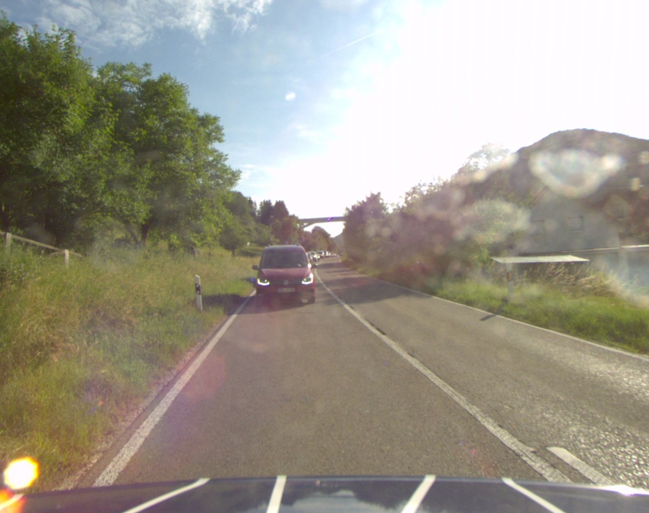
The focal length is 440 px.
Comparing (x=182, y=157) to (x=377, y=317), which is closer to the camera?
(x=377, y=317)

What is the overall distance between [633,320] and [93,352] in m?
9.14

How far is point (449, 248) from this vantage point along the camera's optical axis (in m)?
19.7

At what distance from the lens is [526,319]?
9464 millimetres

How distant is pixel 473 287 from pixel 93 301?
38.0 feet

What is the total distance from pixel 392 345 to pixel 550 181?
118 ft

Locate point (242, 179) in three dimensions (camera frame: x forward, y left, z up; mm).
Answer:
(28068, 5408, 4969)

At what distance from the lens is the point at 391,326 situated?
9.41 m

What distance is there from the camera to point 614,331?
306 inches

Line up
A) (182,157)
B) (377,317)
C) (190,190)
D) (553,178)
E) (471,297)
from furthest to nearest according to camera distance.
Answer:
(553,178), (182,157), (190,190), (471,297), (377,317)

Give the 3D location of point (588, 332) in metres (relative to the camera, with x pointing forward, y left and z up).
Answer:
(7.94, -4.42, -1.29)

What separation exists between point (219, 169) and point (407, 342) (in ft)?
72.5

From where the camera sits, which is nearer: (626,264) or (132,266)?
(132,266)

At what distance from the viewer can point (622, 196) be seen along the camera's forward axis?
67656 millimetres

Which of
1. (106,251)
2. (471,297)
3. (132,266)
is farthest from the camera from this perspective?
(132,266)

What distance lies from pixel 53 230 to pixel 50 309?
7.06 m

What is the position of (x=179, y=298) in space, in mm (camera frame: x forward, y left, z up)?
(13545, 4654, -1327)

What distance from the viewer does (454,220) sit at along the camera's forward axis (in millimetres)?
20139

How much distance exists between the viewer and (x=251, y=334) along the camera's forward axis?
8.95 m

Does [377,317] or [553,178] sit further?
[553,178]

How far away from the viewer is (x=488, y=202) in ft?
78.7

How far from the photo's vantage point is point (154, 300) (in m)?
10.5

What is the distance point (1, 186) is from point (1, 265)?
6.51 metres
